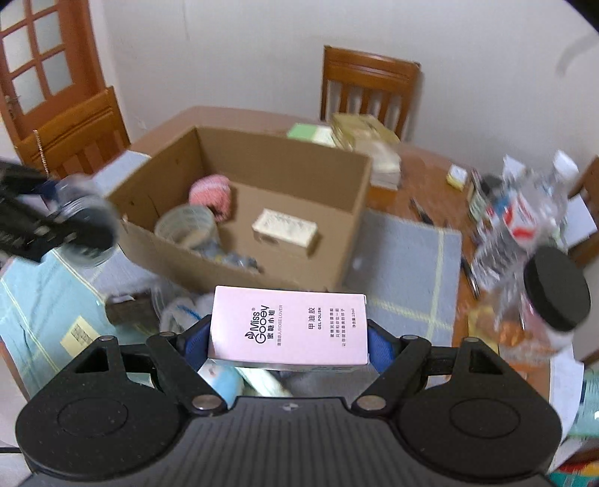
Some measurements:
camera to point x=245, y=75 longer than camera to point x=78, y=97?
no

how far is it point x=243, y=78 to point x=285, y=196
roughly 1.009 meters

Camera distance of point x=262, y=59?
roughly 0.972 meters

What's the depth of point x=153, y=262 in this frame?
roughly 0.290 meters

